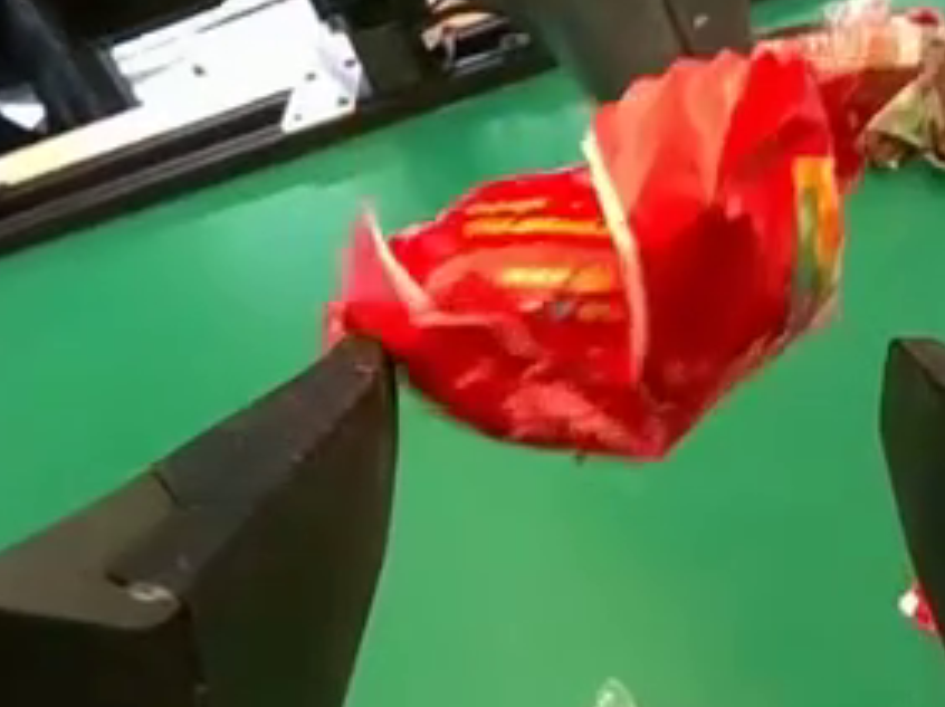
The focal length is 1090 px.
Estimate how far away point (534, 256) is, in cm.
9.9
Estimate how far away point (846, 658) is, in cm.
31.7
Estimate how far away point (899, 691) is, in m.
0.30
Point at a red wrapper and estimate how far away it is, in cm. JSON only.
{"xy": [601, 286], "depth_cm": 9.6}
